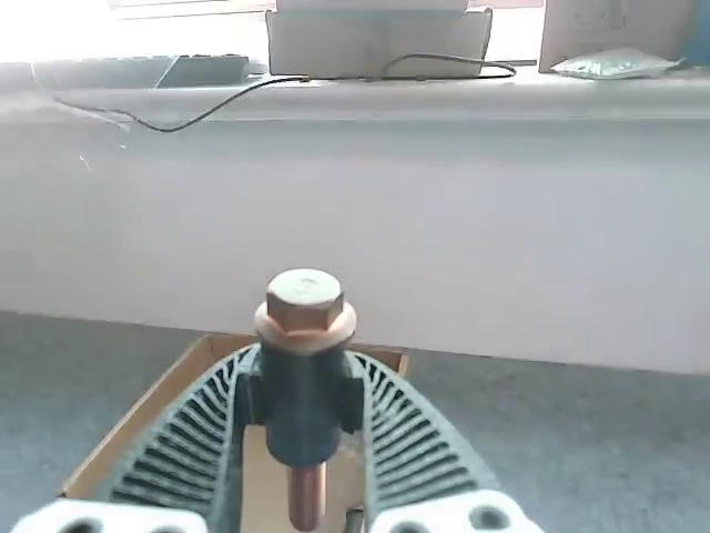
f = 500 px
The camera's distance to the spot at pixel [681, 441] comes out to 0.40 m.
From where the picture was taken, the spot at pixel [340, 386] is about 0.11 m away.
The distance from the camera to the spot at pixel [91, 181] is 0.52 m.
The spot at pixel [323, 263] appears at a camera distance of 0.51 m.
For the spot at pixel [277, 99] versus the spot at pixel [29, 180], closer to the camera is the spot at pixel [277, 99].
